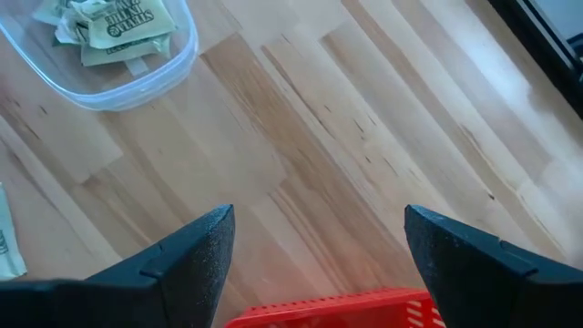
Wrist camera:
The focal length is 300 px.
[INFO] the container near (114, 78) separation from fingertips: 7.8 in
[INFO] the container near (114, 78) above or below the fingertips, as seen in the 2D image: above
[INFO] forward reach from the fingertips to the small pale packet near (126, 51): 5.5 in
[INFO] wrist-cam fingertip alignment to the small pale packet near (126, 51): left: 5.4 in, up: 2.3 in
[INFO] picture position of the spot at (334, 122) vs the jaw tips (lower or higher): higher
